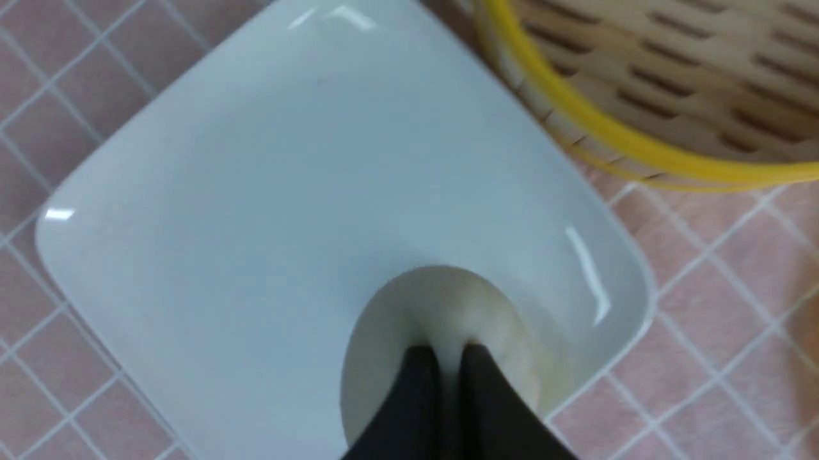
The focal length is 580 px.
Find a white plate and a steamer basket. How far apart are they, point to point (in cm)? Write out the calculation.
White plate: at (336, 161), depth: about 30.3 cm
Steamer basket: at (667, 85), depth: about 26.8 cm
Difference in the image plane: about 16.0 cm
Depth difference = 30.3 - 26.8 = 3.5 cm
Total distance = sqrt(difference in the image plane^2 + depth difference^2) = sqrt(16.0^2 + 3.5^2) = 16.4 cm
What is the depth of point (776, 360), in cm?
28.9
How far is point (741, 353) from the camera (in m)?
0.29
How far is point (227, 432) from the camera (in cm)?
30.4
